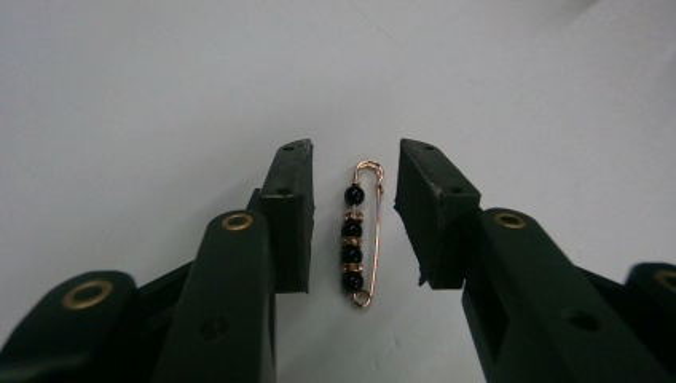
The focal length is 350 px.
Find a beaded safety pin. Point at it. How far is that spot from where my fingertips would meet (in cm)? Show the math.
Where the fingertips would meet: pixel (353, 176), depth ≈ 10.8 cm
Beaded safety pin: pixel (353, 219), depth ≈ 12.4 cm
Ahead = object depth - fingertip depth = 12.4 - 10.8 = 1.6 cm
Right of the fingertips ≈ 0.1 cm
Down from the fingertips ≈ 1.5 cm
Total distance = sqrt(ahead^2 + right^2 + down^2) = sqrt(1.6^2 + 0.1^2 + 1.5^2) = 2.2 cm
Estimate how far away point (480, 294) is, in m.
0.073
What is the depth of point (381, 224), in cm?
13.1
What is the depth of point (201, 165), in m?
0.129
